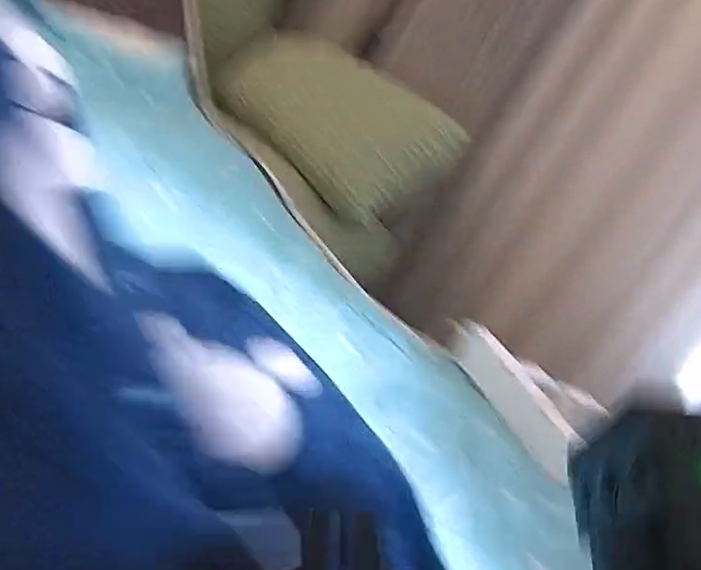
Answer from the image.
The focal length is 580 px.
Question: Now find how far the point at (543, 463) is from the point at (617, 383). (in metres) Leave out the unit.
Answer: 0.633

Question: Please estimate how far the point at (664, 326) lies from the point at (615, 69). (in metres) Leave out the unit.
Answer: 0.508

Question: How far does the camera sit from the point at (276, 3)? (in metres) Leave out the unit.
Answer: 1.355

